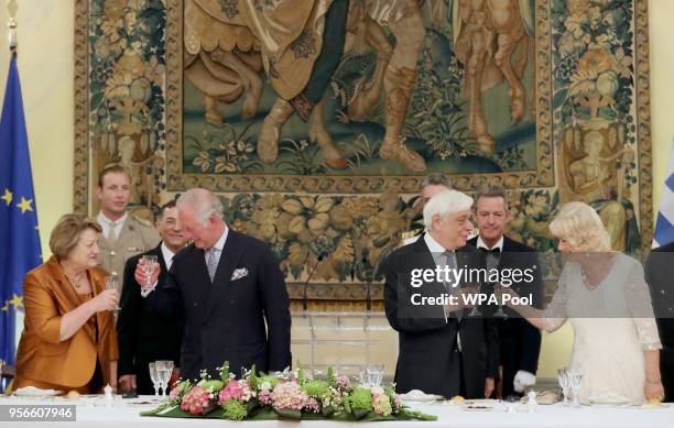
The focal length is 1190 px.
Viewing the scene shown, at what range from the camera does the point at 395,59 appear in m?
9.38

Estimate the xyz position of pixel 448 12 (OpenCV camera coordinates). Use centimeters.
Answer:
(87, -158, 933)

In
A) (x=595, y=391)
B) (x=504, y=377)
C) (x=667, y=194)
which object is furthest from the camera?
(x=667, y=194)

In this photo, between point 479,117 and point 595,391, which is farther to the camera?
point 479,117

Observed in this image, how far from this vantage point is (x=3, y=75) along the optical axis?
9.18m

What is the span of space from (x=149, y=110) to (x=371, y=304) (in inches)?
90.7

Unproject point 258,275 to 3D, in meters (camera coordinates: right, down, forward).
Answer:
(-0.40, 0.31, 6.06)

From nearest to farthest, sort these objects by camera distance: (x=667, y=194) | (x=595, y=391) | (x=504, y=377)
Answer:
(x=595, y=391)
(x=504, y=377)
(x=667, y=194)

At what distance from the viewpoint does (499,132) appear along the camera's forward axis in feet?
30.4

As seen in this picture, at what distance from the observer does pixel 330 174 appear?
9.41 meters

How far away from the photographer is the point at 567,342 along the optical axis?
905 cm

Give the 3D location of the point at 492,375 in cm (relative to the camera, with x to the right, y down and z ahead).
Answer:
(81, 84, 617)

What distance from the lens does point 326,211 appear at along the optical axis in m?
9.38

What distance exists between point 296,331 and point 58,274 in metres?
3.18

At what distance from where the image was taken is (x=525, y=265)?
24.1 feet

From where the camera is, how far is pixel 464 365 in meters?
5.89

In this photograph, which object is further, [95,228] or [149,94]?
[149,94]

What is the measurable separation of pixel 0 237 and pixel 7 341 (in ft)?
2.40

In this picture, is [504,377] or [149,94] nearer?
[504,377]

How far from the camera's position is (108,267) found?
309 inches

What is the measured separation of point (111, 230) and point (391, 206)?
7.77 feet

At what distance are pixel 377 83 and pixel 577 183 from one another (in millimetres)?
1746

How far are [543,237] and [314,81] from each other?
2.16 meters
